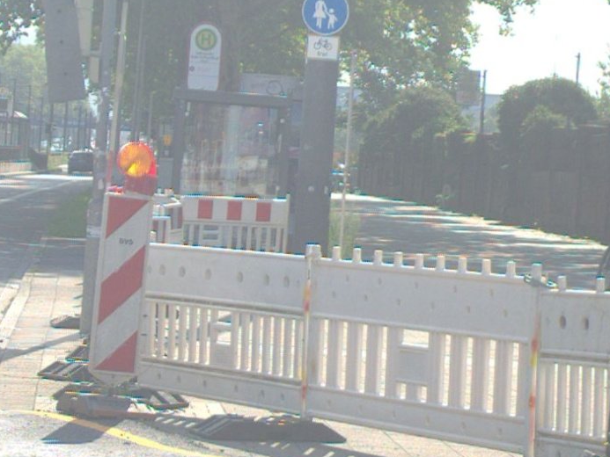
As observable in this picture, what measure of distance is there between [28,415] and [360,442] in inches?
96.0

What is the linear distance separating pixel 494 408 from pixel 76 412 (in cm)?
364

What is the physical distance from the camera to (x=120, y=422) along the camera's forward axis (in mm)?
17087

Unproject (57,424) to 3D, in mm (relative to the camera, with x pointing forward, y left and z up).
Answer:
(17298, 1422, -1124)

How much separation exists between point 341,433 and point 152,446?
1.43 meters

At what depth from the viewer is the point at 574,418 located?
15294mm

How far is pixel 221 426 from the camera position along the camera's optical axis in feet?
59.9

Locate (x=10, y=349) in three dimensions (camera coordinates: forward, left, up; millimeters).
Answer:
(24579, 2411, -981)

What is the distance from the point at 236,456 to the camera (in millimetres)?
16515

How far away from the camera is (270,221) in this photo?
1568 inches

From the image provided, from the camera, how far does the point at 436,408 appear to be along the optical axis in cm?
1642

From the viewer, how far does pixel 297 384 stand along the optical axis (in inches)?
700

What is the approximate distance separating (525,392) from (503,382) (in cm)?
21

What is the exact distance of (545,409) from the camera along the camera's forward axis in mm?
15568

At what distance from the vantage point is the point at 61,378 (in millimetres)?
21665

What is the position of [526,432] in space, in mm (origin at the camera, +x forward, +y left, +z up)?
(15732, -1154, -1060)
